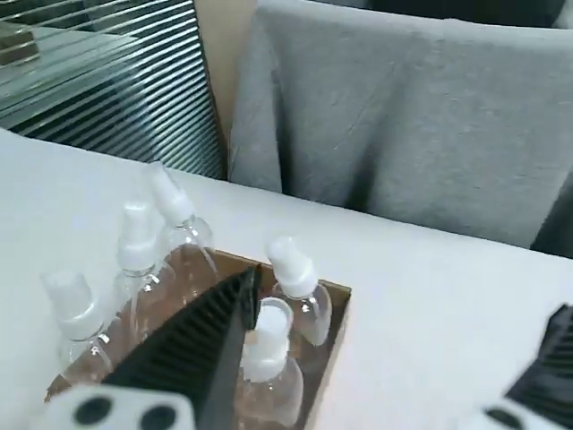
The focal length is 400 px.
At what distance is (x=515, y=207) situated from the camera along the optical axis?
0.39 metres

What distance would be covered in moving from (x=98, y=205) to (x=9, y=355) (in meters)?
0.19

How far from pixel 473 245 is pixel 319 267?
15.5 centimetres

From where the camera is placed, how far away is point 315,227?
1.374 feet

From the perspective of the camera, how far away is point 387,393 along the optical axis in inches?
11.28

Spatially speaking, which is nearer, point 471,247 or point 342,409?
point 342,409

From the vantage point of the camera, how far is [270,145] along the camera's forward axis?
452 mm

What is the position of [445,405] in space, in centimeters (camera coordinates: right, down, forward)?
(10.4, 13.1, 28.0)

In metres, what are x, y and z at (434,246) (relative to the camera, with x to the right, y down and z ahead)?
(0.136, 0.031, 0.396)

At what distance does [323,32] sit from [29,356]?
34.9 cm

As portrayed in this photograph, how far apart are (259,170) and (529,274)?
0.30 metres

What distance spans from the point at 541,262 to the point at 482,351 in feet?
0.41

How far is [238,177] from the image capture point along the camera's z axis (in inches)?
19.09

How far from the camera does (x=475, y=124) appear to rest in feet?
1.14

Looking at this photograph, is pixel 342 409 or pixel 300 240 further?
pixel 300 240

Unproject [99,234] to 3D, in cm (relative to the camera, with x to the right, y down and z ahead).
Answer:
(-20.2, 2.0, 41.8)

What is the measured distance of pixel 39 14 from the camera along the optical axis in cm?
71.7

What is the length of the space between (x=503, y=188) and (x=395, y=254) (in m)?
0.12

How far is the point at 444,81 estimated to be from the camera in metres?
0.33

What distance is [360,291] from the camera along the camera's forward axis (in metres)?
0.35
